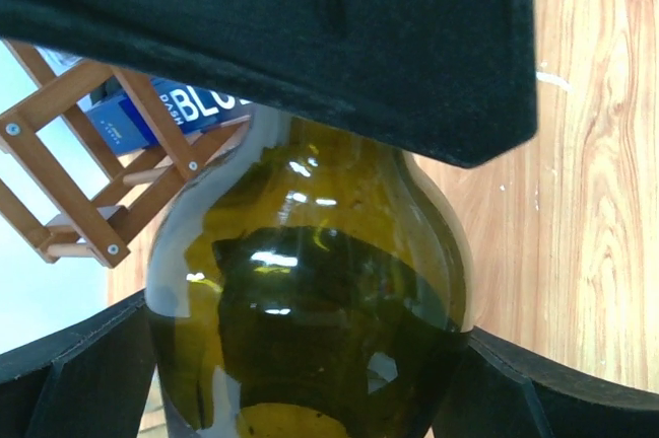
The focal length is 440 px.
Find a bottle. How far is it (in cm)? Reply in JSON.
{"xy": [307, 294], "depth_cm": 8.4}
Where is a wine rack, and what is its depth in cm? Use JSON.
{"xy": [96, 223], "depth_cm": 32.6}
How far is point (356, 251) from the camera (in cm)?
8.4
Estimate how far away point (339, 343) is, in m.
0.086
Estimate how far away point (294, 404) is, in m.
0.092
